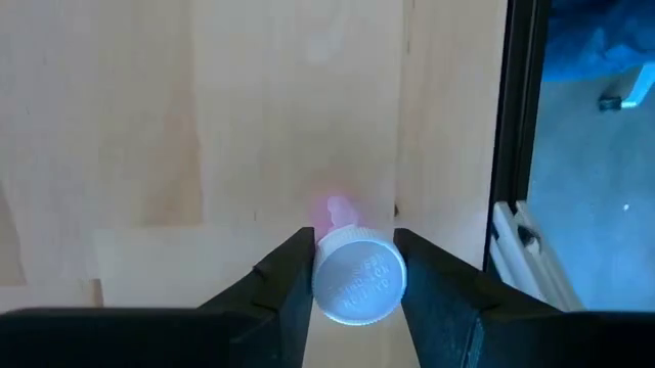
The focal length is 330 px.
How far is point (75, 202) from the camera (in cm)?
13.8
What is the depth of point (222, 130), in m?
0.145
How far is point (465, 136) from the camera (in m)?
0.170
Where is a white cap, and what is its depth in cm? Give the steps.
Position in the image: (360, 270)
Endpoints: (359, 227), (359, 324)
Size in pixels = 324 - 227 = 97 px
Real size ≈ 2.7 cm
Depth = focal length * real size / size in pixels = 330 * 2.7 / 97 = 9.2 cm
